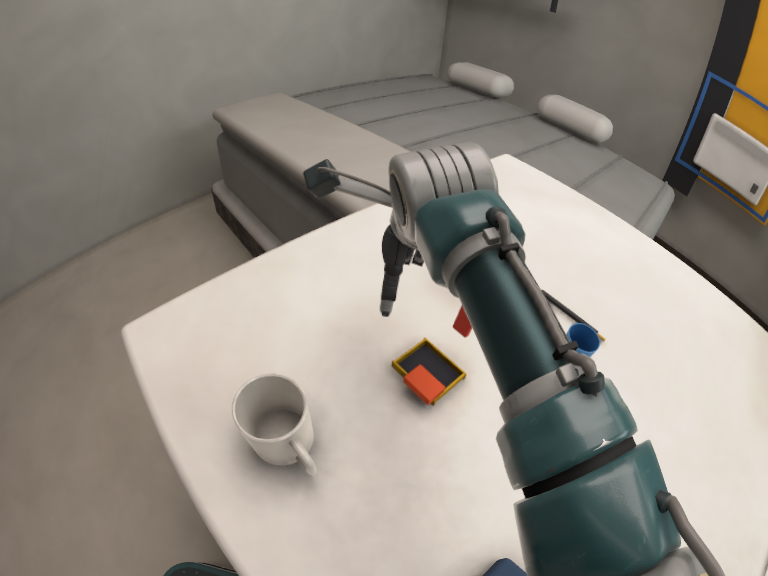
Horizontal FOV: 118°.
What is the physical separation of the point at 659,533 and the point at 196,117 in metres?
2.50

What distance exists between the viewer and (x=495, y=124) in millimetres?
1701

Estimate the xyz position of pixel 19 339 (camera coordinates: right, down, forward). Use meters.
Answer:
(-2.014, 0.285, 1.337)

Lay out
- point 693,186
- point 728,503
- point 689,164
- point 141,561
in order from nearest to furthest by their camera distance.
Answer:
1. point 728,503
2. point 141,561
3. point 689,164
4. point 693,186

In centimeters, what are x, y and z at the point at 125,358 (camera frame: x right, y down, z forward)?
(-116.8, 31.9, 138.0)

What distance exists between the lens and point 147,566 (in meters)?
0.82

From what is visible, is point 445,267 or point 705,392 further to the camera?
point 705,392

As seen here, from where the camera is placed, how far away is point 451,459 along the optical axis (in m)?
0.46

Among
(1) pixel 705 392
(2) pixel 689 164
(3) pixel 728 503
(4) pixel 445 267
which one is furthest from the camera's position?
(2) pixel 689 164

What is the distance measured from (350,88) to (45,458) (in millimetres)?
2456

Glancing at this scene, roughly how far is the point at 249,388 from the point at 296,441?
90mm

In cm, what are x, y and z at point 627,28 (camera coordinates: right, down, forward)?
(161.3, -171.9, 166.3)

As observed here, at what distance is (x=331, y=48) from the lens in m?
2.24

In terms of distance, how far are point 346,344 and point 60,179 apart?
2.13 meters

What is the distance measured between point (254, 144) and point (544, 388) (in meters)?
1.39

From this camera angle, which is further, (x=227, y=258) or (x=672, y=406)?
(x=227, y=258)

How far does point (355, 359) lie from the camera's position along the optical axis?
1.854 feet

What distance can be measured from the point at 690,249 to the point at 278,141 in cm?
272.6

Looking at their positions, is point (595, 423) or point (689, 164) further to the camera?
point (689, 164)

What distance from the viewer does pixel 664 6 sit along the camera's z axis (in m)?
1.38

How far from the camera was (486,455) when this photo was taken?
0.46m

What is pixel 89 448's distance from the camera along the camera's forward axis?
1063 mm

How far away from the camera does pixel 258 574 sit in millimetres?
332
